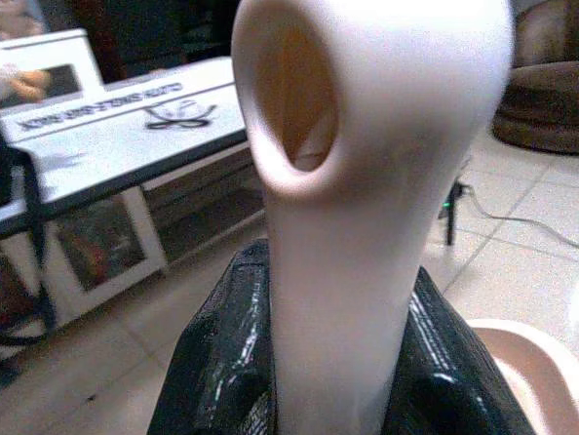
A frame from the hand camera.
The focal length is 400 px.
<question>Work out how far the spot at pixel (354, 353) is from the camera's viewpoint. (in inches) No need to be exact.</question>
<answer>2 in</answer>
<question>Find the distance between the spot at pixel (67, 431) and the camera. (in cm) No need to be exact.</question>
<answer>86 cm</answer>
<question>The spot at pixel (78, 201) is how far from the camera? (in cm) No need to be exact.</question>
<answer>48 cm</answer>
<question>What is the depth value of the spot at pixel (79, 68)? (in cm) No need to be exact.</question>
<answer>103 cm</answer>
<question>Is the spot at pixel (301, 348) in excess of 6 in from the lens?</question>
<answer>No</answer>
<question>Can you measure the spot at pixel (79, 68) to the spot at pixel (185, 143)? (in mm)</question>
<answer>659 mm</answer>
